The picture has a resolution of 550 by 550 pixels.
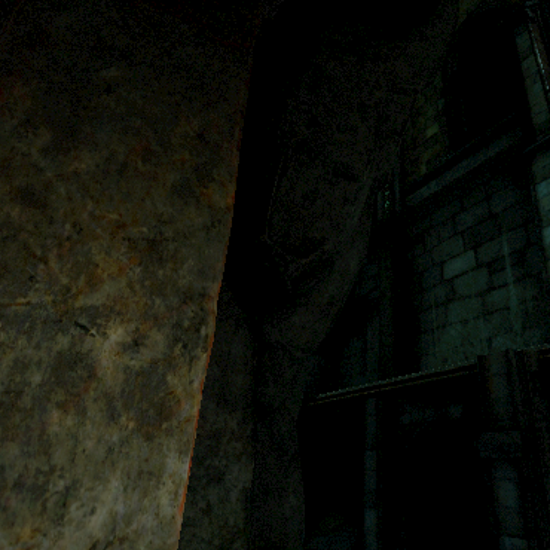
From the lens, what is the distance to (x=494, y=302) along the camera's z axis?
37.4 feet

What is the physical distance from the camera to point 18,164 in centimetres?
91

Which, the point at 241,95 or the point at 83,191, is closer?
the point at 83,191

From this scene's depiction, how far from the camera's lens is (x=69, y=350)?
850 millimetres

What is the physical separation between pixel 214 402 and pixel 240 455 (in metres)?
0.29

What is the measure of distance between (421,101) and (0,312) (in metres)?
17.4

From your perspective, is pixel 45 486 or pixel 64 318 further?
pixel 64 318

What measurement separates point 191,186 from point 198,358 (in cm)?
40

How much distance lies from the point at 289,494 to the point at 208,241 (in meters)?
2.91

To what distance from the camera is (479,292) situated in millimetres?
11860

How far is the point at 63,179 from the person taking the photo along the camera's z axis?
95 cm

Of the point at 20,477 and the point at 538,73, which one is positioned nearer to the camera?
the point at 20,477

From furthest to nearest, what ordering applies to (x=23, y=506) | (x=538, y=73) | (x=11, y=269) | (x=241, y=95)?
(x=538, y=73), (x=241, y=95), (x=11, y=269), (x=23, y=506)

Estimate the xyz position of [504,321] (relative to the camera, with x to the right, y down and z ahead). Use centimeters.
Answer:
(511, 100, 1103)

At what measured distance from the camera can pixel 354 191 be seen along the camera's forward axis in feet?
9.49

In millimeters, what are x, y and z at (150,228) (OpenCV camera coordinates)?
(-269, -103, 1006)

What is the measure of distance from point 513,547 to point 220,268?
7132 millimetres

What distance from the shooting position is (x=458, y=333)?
12.1 metres

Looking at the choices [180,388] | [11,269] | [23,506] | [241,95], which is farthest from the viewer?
[241,95]

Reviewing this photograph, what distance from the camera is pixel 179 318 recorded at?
3.19ft

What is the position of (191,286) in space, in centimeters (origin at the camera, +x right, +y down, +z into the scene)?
(-18, 2, 101)

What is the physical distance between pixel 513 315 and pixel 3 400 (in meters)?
11.6

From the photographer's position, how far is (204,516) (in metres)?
2.21
